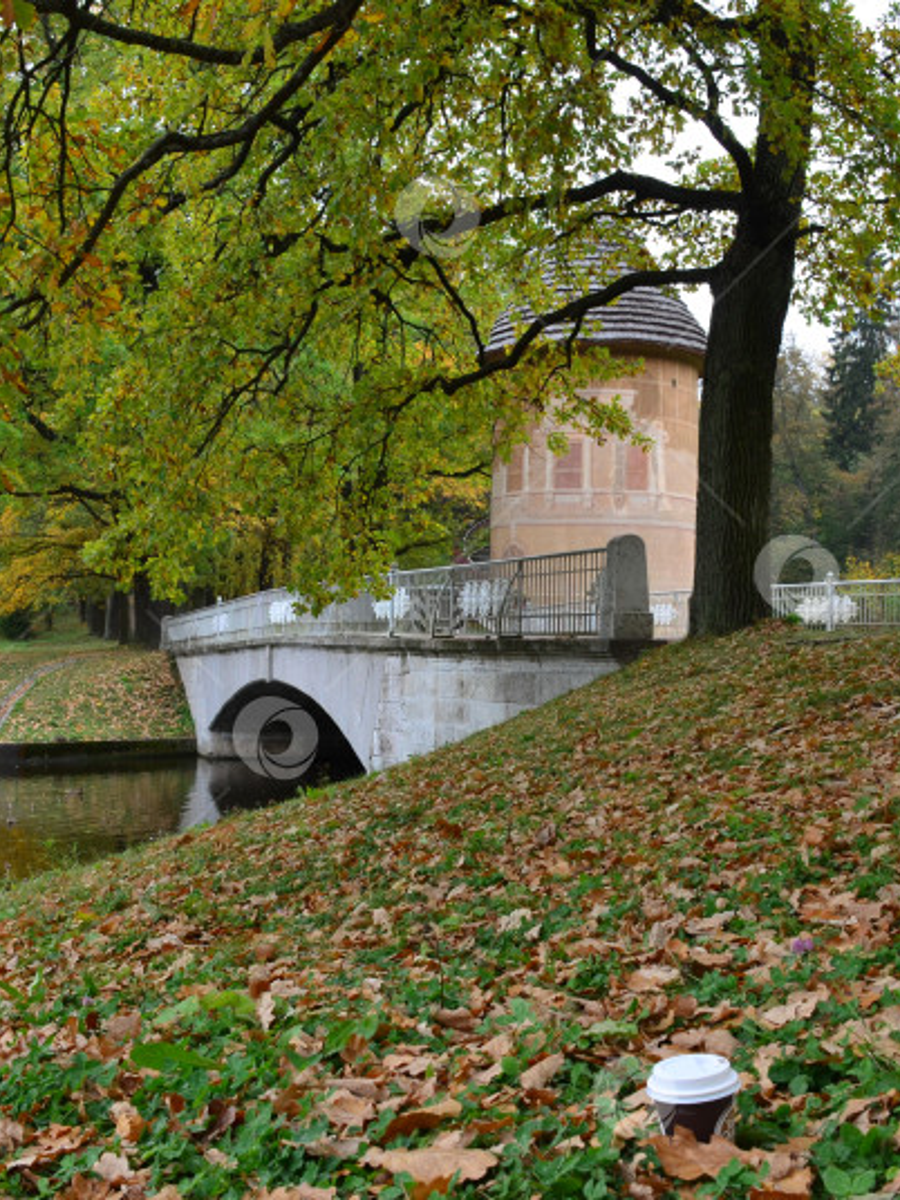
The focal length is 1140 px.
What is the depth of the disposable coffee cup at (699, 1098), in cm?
230.1
